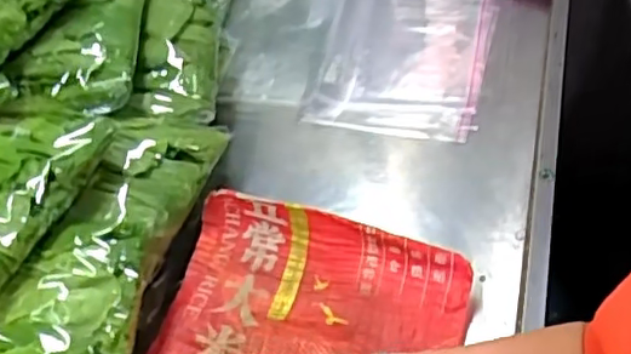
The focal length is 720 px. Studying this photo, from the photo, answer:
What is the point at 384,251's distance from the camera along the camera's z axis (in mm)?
685

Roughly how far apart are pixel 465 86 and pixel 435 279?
269 millimetres

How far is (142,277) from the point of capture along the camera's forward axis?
2.171 ft

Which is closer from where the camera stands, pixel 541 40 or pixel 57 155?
pixel 57 155

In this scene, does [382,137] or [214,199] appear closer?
[214,199]

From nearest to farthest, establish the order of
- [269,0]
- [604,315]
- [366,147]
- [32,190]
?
[604,315]
[32,190]
[366,147]
[269,0]

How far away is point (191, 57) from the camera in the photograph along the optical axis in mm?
795

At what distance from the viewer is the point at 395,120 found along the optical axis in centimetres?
83.3

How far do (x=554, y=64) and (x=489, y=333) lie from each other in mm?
328

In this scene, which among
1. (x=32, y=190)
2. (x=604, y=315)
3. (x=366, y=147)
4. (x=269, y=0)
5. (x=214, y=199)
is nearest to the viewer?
(x=604, y=315)

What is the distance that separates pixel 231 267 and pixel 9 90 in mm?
275

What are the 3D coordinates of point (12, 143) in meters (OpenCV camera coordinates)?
(-0.263, -0.030, 0.659)

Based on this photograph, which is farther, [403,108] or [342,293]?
[403,108]

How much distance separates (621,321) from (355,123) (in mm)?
489

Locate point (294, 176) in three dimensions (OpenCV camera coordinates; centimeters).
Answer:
(-2.2, -0.1, 81.5)

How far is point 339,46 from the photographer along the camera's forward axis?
931mm

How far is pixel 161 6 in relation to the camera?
0.825m

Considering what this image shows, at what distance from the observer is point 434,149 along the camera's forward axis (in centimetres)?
79.6

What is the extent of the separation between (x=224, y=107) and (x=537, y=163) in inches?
15.04

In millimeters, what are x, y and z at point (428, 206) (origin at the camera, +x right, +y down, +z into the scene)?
(118, 31, 750)

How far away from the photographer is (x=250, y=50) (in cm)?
93.8

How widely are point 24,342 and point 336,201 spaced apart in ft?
1.081

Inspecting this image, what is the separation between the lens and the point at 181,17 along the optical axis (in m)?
0.822
